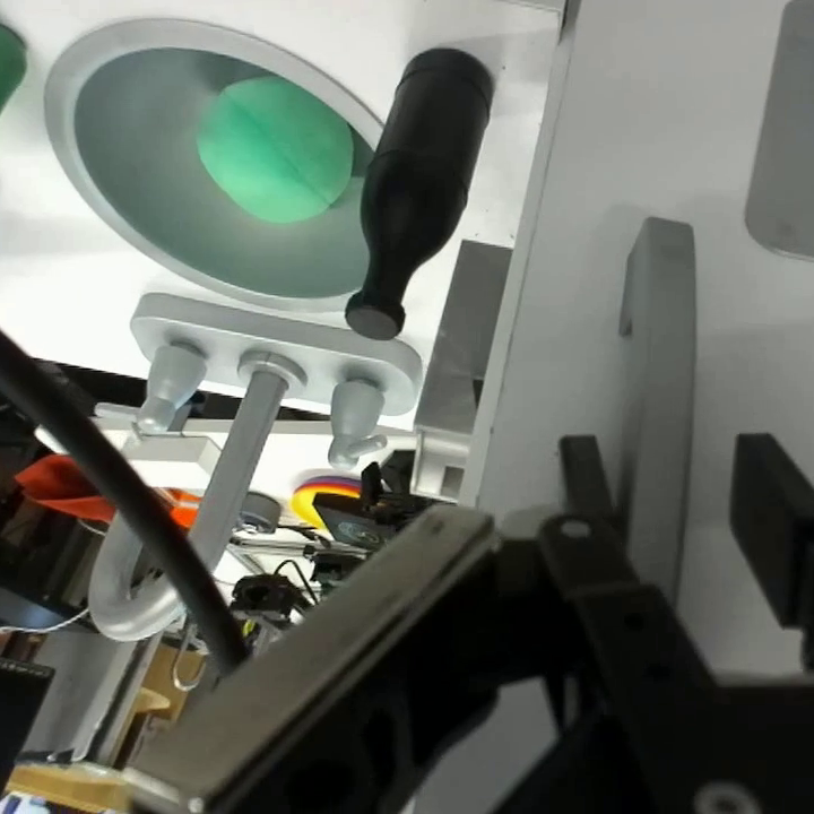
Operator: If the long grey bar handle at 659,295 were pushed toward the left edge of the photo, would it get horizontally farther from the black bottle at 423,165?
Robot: no
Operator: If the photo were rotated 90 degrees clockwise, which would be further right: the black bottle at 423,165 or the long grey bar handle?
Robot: the black bottle
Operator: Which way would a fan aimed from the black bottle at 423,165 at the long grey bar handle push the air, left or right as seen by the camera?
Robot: right
